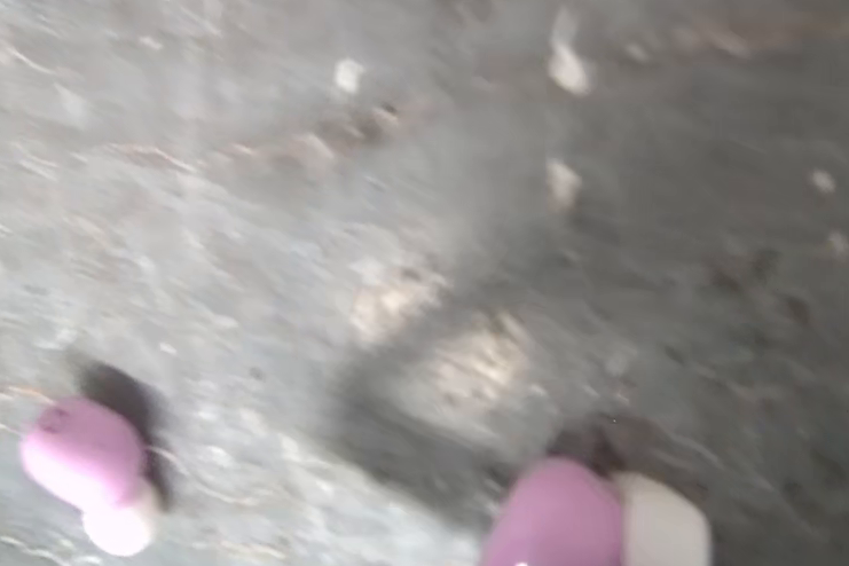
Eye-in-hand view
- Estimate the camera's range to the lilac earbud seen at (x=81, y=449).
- Somewhere near 12.9 centimeters.
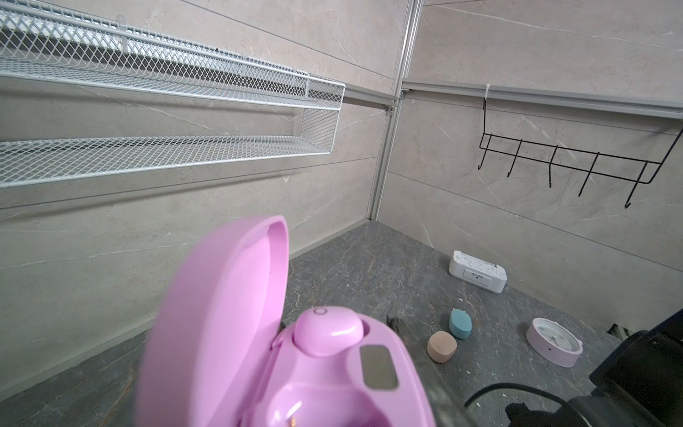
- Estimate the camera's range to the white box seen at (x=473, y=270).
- Somewhere near 66.0 centimeters.
